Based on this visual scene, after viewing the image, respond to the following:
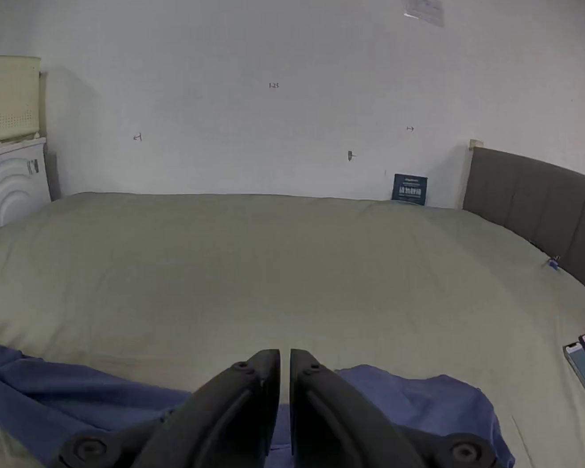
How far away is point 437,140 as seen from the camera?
0.994 meters

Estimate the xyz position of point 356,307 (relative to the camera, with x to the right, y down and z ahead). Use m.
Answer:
(0.101, 0.114, 0.372)

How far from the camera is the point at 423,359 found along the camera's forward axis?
27.5 centimetres

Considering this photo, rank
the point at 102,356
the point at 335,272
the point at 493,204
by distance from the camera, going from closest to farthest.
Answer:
the point at 102,356 < the point at 335,272 < the point at 493,204

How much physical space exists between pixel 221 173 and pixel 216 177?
0.098 ft

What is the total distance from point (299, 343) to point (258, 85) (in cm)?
97.4

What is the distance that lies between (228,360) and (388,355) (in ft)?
0.660

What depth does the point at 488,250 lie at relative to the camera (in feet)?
1.860

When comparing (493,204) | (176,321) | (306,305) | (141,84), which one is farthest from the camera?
(141,84)

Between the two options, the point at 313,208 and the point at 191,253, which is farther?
the point at 313,208

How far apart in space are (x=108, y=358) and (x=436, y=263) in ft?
2.048

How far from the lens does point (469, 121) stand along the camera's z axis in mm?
949

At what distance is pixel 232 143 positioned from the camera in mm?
998

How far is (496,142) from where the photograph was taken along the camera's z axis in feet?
3.204

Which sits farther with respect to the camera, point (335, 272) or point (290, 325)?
point (335, 272)

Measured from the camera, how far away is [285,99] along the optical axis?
36.85 inches

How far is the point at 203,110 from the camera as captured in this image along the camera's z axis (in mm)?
940

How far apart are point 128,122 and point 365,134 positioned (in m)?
1.077

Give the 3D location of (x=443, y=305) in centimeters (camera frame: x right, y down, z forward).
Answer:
(26.2, 12.0, 37.4)

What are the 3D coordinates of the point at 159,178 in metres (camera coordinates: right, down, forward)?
(-0.610, -0.261, 1.040)

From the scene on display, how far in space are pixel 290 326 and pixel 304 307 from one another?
47 mm

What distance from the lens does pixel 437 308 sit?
0.367m

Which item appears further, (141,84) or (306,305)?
(141,84)
